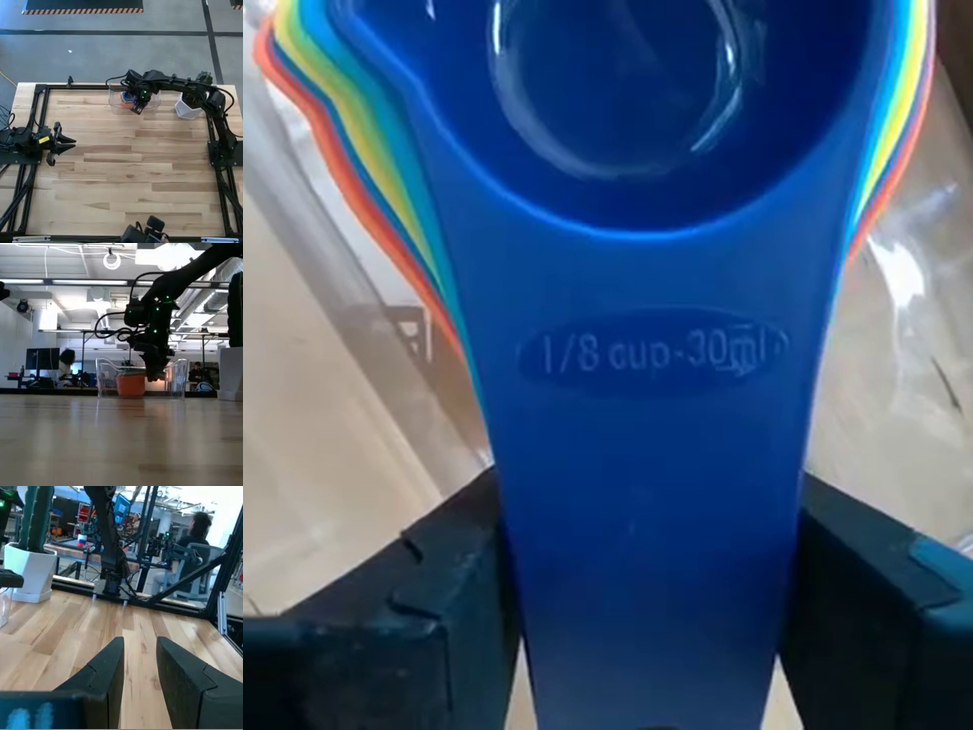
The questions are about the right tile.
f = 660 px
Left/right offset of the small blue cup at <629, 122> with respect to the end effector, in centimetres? 0.5 centimeters to the left, roughly.
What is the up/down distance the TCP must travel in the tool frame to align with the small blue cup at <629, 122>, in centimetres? A correction of 5.6 centimeters up.
